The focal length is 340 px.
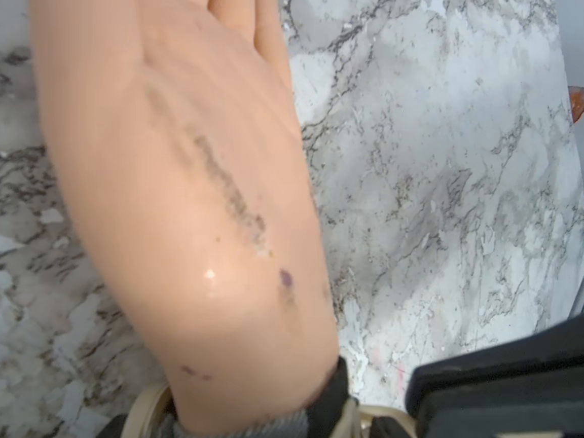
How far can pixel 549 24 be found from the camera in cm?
40.3

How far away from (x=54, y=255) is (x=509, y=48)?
364 mm

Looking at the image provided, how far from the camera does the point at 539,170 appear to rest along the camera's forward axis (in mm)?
359

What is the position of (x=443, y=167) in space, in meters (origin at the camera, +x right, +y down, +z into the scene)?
(0.091, -0.030, 0.229)

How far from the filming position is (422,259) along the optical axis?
20.6 centimetres

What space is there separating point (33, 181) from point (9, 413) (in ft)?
0.175

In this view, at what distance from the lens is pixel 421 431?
0.093 meters

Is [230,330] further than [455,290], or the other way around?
[455,290]

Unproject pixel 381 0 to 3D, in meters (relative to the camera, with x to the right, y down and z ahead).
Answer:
(0.045, -0.107, 0.192)

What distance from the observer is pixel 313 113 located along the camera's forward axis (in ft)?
0.496

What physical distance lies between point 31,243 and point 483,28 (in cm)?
32.3

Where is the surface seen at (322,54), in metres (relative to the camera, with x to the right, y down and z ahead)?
(0.012, -0.068, 0.158)

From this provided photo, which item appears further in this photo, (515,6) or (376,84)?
(515,6)

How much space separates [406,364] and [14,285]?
0.182 metres

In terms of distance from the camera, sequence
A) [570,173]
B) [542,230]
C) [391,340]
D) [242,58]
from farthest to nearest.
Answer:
1. [570,173]
2. [542,230]
3. [391,340]
4. [242,58]

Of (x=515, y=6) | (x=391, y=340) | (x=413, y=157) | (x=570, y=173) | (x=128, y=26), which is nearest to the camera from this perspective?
(x=128, y=26)

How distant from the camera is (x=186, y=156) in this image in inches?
2.42

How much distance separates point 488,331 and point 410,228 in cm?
12.2

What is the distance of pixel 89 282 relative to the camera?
86 millimetres

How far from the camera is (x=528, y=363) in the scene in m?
0.096

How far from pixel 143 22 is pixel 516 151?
13.00 inches

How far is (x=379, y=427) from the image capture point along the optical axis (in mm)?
85

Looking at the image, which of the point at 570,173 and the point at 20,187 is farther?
the point at 570,173
